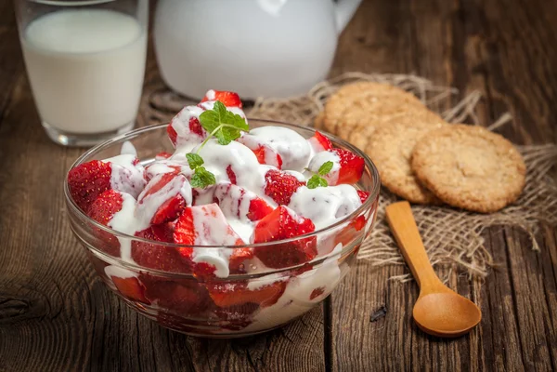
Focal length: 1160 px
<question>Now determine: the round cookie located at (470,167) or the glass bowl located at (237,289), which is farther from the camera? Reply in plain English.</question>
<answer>The round cookie lies farther out.</answer>
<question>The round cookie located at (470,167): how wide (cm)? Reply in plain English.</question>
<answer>7.5 cm</answer>
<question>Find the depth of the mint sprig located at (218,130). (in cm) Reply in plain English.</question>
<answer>Around 60.4 cm.</answer>
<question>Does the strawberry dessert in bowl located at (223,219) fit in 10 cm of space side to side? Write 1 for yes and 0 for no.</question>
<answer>0</answer>
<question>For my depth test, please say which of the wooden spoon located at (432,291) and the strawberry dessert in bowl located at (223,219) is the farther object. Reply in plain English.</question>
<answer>The more distant is the wooden spoon.</answer>
